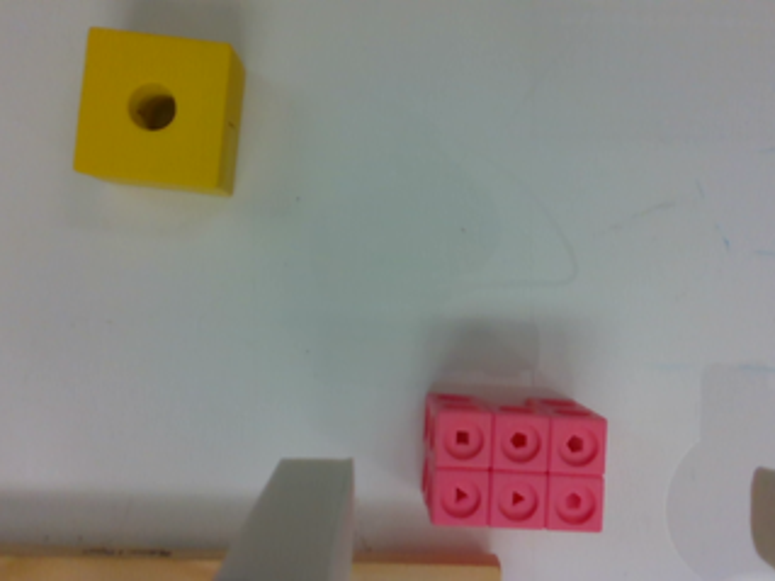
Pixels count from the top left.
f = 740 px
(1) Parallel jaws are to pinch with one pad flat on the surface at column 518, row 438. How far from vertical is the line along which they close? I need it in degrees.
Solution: approx. 3 degrees
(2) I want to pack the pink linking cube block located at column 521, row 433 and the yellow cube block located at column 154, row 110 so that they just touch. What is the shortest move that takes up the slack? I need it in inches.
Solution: approx. 5 inches
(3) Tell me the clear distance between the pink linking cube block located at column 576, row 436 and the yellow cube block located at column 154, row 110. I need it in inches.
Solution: approx. 5 inches
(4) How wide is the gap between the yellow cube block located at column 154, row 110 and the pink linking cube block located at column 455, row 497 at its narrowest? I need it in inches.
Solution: approx. 5 inches
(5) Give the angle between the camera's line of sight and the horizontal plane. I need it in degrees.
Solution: approx. 88 degrees
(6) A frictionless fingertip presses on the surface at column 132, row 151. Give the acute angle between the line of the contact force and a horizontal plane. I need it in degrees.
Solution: approx. 88 degrees
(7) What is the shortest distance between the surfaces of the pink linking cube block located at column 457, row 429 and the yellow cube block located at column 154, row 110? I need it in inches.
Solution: approx. 4 inches
